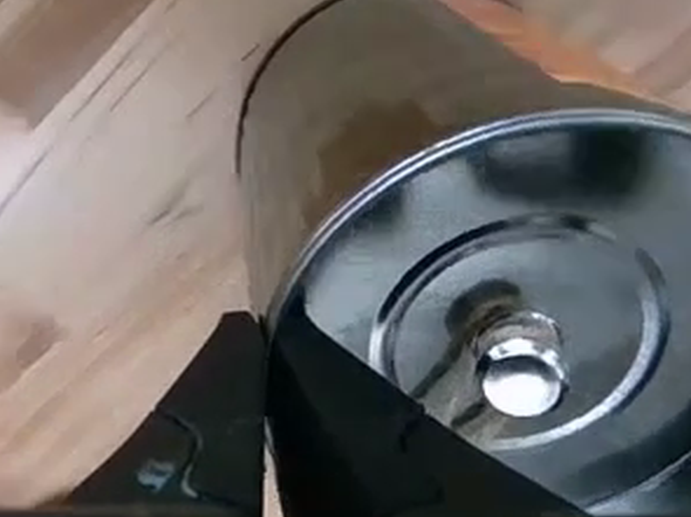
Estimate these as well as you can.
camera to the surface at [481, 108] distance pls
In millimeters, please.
Approximately 101 millimeters

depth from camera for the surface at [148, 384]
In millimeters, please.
Approximately 221 millimeters

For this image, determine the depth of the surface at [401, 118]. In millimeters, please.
Approximately 107 millimeters

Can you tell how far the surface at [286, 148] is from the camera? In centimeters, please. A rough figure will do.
Approximately 13 centimeters

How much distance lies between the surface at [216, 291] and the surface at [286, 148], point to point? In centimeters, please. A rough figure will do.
Approximately 9 centimeters

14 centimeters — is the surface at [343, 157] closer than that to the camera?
Yes

